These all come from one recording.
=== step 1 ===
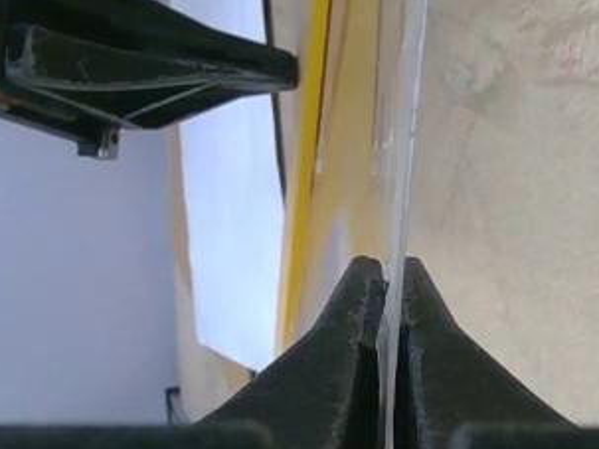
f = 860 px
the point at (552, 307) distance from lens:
0.247m
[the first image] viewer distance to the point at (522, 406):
0.082m
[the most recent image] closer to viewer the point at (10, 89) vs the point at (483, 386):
the point at (483, 386)
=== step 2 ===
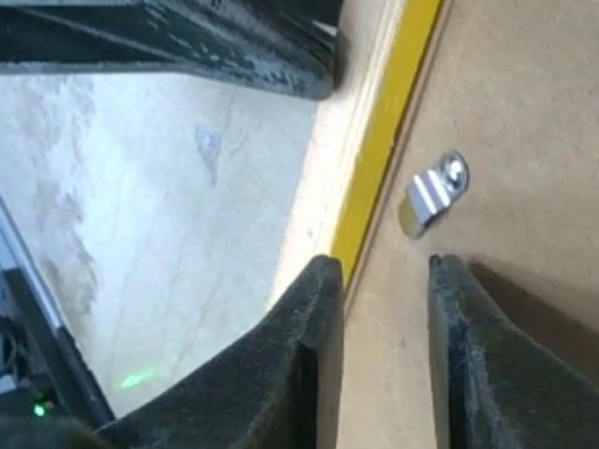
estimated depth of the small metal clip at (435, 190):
0.152m
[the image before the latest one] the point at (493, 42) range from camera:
0.265m
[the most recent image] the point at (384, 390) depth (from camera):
0.183m
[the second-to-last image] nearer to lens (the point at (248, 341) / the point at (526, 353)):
the point at (526, 353)
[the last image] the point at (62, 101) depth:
0.370m
